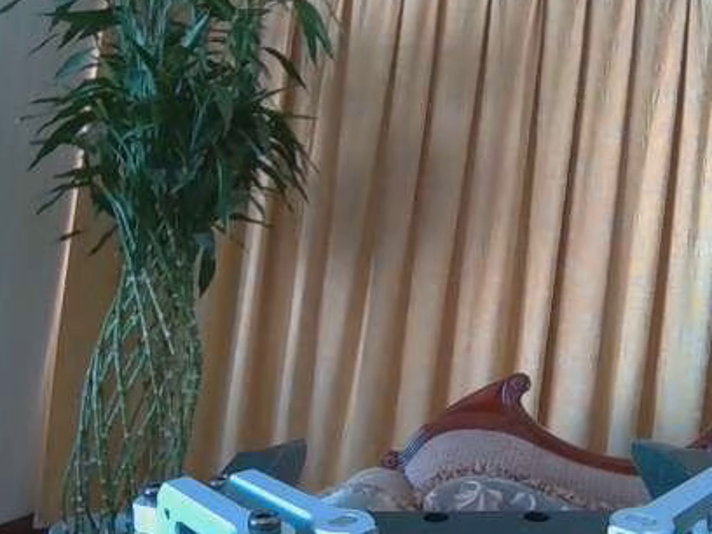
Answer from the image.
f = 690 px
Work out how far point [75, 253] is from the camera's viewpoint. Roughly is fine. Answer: About 2.8 metres
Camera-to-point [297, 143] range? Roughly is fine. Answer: About 2.1 metres
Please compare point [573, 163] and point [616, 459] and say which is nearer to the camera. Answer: Point [616, 459]
